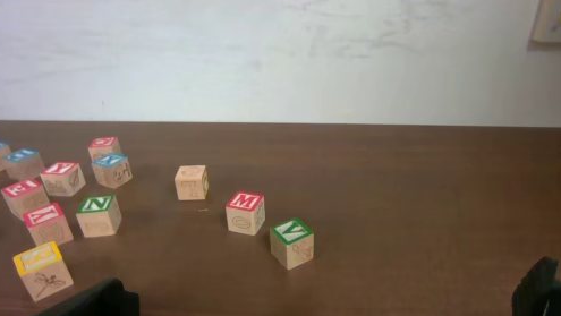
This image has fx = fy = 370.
Which of the surface at [406, 48] and the surface at [183, 122] is at the greater distance from the camera?
It's the surface at [183, 122].
How far away from the viewer does the surface at [178, 6] sit?
About 21.9 inches from the camera.
camera to the surface at [490, 51] distance pls
It's roughly 21.2 inches from the lens.
Looking at this photo, what's the depth of the surface at [82, 238]?
Approximately 15.1 inches.
Estimate the real-world distance between the surface at [82, 238] and the surface at [183, 122].
Looks like 11.6 inches.
Length of the straight line joining the surface at [178, 6] and the surface at [529, 314]?
Approximately 22.8 inches.
which one is more distant the surface at [529, 314] or the surface at [52, 196]
It would be the surface at [52, 196].
